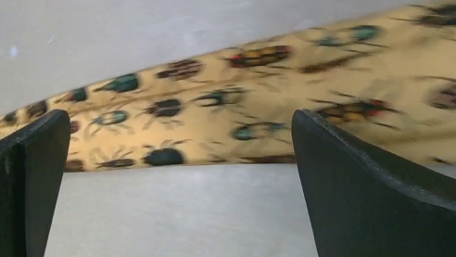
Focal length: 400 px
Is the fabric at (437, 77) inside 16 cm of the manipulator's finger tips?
Yes.
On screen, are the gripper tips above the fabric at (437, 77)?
No.
